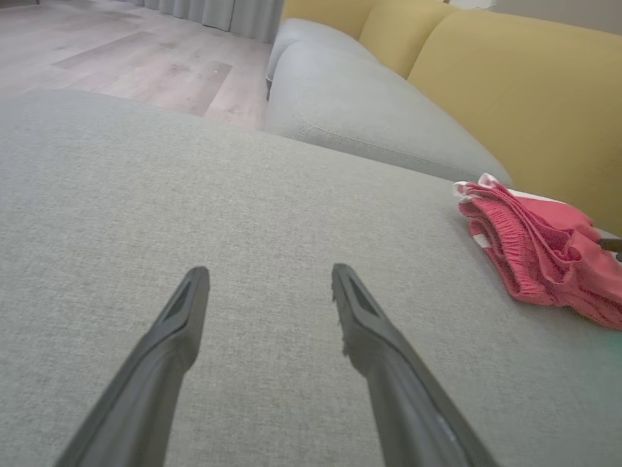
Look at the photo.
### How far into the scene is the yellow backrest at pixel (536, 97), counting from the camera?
86.7 cm.

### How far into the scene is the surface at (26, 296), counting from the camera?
15.1 cm.

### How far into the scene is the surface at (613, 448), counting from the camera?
21.7 cm.

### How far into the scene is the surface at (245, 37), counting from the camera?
328.7 cm.

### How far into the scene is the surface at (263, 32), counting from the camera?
337.2 cm.

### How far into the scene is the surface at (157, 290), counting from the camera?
18.1 cm.

